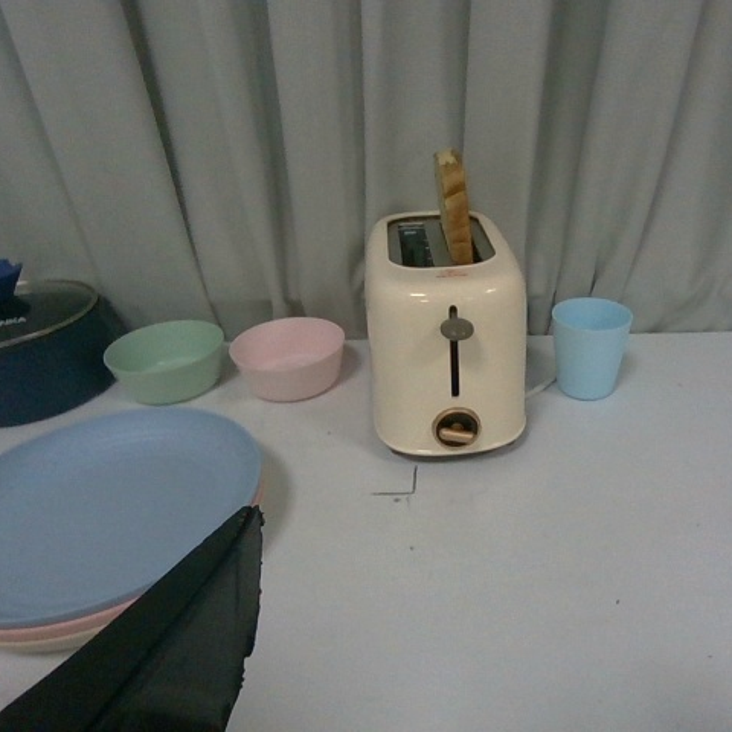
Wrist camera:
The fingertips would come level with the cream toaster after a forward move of 0.325m.
